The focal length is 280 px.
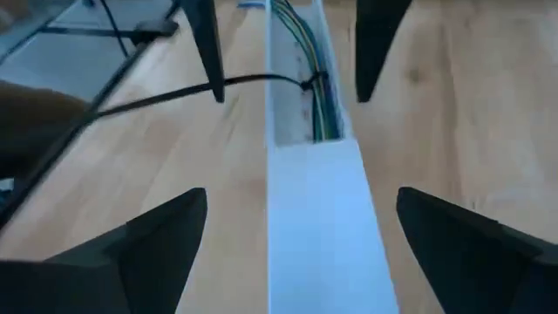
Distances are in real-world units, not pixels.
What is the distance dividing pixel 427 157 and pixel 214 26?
16.4cm

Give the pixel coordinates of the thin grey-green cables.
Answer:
(318, 96)

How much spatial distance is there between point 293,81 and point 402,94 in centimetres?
9.4

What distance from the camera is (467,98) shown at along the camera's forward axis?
0.747 ft

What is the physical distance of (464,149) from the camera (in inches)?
7.91

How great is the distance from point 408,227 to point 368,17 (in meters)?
0.12

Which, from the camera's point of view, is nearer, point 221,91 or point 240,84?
point 221,91

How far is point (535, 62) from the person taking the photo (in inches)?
9.51

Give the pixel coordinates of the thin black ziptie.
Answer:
(157, 98)

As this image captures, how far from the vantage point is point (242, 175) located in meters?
0.21

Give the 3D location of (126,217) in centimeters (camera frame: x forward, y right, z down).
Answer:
(20.1, -10.8, 4.2)

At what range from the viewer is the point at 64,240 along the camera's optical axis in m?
0.20

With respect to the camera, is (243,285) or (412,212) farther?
(243,285)

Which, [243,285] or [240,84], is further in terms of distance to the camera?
[240,84]

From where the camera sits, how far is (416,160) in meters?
0.20

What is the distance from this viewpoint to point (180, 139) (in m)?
0.24

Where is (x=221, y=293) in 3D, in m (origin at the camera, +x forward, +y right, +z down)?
(0.165, -0.033, 0.079)

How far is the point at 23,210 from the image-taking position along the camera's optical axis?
0.21m

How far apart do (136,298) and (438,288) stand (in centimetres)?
8.4
